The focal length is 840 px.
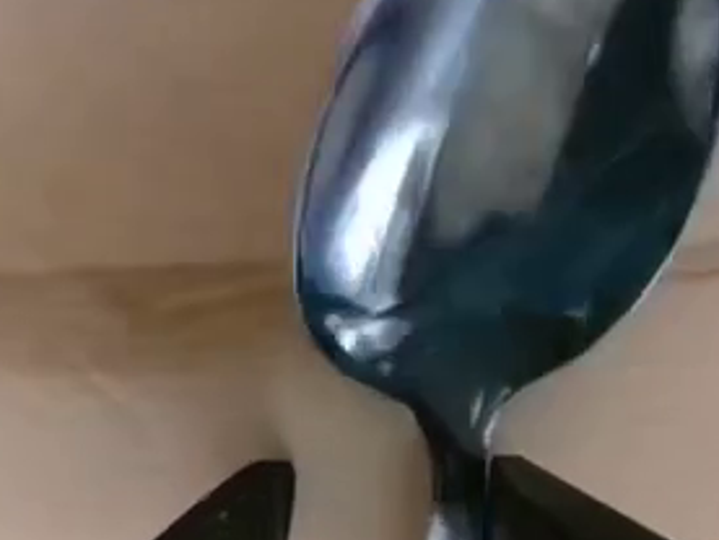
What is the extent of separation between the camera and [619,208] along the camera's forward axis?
0.308 ft

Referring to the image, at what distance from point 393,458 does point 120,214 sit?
0.046 metres

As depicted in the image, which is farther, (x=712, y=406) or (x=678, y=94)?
(x=712, y=406)

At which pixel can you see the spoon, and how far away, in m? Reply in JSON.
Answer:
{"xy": [528, 112], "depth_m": 0.088}

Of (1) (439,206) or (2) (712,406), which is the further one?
(2) (712,406)

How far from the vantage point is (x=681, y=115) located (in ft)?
0.299

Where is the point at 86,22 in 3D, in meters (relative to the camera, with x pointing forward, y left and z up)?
(0.080, 0.026, 0.023)

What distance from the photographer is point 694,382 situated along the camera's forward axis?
0.357ft

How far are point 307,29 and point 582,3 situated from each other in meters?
0.027

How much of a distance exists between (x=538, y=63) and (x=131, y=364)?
5.5cm

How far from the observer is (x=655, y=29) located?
0.287 feet

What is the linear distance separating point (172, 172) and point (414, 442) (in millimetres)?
45

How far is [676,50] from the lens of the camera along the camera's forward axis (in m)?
0.089

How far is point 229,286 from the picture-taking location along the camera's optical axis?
0.306ft

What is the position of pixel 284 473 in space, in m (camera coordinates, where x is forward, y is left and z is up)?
(0.097, 0.009, -0.024)

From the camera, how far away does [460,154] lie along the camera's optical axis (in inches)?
3.51

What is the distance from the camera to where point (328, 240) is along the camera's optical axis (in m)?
0.091
